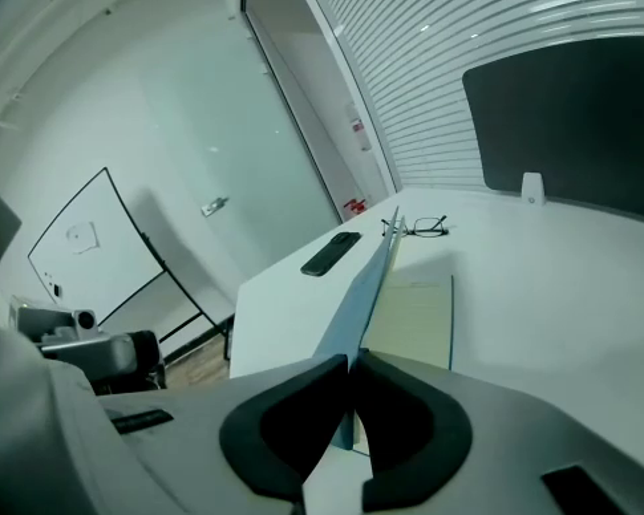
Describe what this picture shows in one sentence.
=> A gripper with dark fingers holds the raised cover of an open notebook on a white desk, with a black phone, a pair of glasses and a dark panel nearby and a whiteboard in the background.
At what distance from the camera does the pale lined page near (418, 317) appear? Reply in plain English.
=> From the lens, the pale lined page near (418, 317) is about 0.20 m away.
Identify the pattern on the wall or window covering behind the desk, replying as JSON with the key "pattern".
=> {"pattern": "horizontal stripes"}
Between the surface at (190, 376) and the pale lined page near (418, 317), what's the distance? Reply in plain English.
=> Straight-line distance, the surface at (190, 376) to the pale lined page near (418, 317): 2.12 m.
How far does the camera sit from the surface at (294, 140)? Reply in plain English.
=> Relative to the camera, the surface at (294, 140) sits at a depth of 1.35 m.
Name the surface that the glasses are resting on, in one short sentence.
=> The glasses are resting on a white desk.
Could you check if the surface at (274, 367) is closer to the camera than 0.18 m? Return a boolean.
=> false
